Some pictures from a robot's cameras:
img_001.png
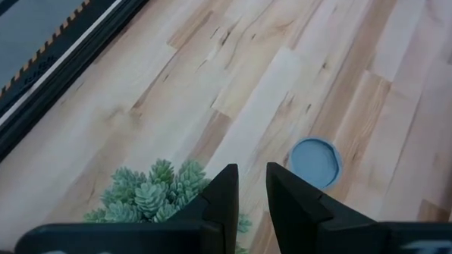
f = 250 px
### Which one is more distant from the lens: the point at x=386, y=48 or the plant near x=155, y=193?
The point at x=386, y=48.

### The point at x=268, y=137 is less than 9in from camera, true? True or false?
False.

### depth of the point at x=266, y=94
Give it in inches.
Approx. 14.1in.

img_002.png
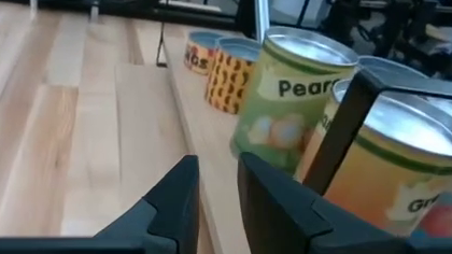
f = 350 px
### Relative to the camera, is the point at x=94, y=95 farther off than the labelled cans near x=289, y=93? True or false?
True.

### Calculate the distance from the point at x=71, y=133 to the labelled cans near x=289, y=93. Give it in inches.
Approx. 8.5in.

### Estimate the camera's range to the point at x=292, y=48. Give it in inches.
Approx. 9.5in.

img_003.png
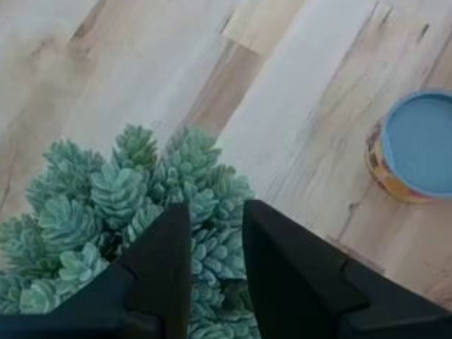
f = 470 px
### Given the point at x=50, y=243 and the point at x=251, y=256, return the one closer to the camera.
The point at x=251, y=256.

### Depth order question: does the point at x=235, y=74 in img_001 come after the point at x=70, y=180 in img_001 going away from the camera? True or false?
True.

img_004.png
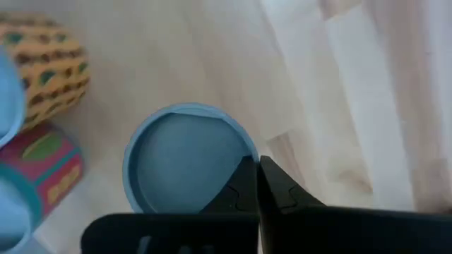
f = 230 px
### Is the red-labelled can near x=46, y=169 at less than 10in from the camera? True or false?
True.

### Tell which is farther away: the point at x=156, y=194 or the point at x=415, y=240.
The point at x=156, y=194.

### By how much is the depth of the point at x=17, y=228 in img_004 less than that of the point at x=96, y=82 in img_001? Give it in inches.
8.9in.

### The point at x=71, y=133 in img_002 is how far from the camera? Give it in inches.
Approx. 13.0in.

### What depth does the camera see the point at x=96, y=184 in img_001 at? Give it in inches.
Approx. 12.1in.

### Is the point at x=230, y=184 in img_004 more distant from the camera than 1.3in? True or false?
True.

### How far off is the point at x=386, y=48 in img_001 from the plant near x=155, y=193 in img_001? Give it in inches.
Approx. 16.5in.

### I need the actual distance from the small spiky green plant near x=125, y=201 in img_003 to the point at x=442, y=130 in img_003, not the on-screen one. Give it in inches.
Approx. 8.2in.

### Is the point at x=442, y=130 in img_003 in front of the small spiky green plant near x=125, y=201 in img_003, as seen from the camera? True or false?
False.

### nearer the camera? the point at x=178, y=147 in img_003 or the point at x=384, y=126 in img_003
The point at x=178, y=147 in img_003.

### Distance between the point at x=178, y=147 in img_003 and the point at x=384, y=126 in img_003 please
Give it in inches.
Approx. 5.5in.

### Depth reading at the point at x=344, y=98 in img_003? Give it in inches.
Approx. 12.8in.

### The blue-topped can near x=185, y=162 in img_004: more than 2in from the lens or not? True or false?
True.

